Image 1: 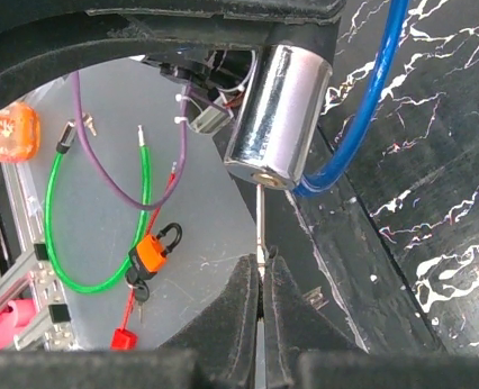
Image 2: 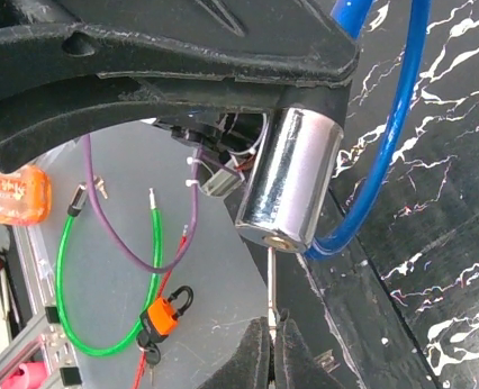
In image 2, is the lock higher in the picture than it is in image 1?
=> No.
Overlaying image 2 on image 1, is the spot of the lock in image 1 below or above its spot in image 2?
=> Above.
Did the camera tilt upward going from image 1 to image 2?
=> Yes.
